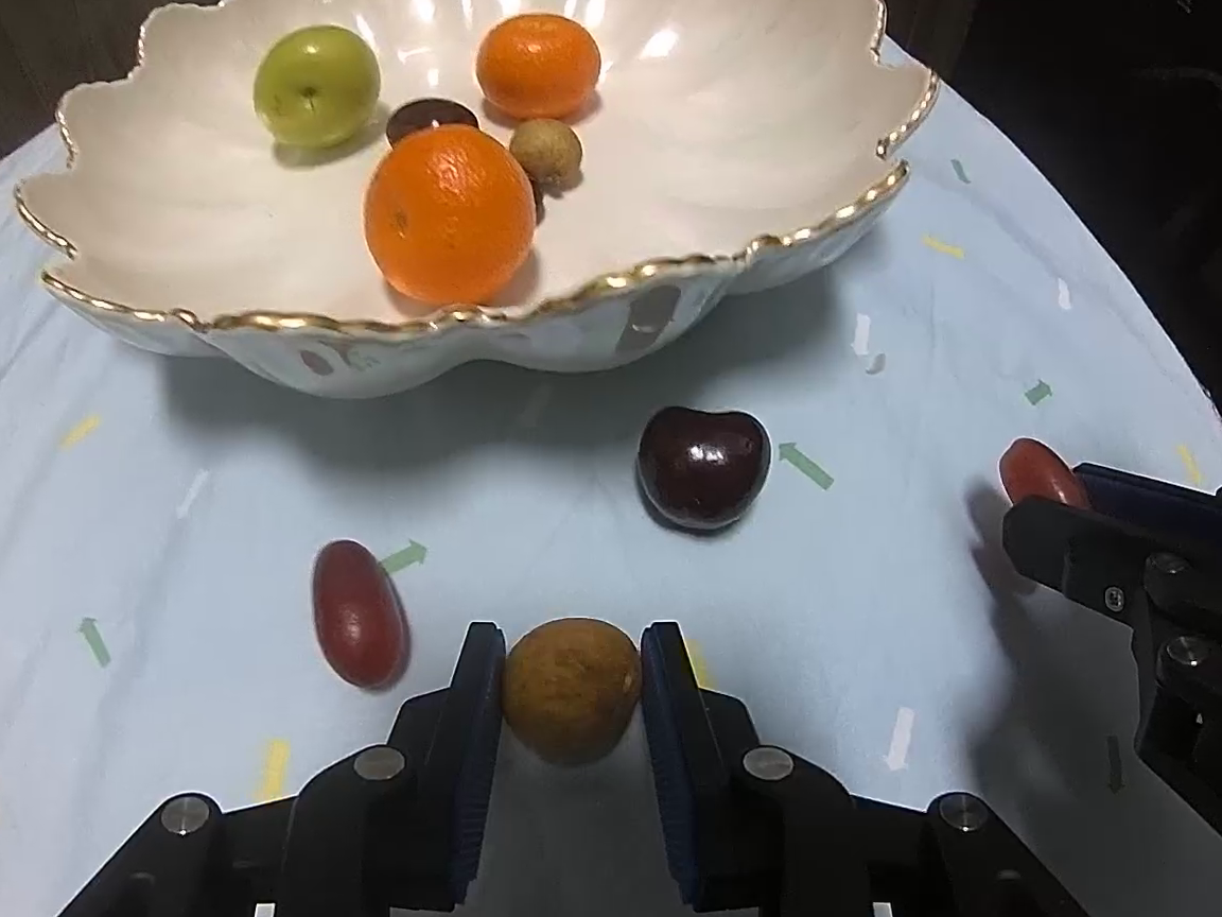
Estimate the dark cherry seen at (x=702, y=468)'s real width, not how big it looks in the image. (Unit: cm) 3.0 cm
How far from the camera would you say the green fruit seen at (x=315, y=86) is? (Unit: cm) 18.4 cm
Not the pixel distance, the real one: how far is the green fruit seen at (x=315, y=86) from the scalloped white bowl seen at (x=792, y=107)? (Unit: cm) 16.6 cm
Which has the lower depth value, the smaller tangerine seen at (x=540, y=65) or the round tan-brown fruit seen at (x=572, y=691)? the round tan-brown fruit
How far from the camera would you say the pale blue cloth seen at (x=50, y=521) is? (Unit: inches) 5.9 in
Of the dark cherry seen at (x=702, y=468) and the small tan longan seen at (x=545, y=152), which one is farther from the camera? the small tan longan
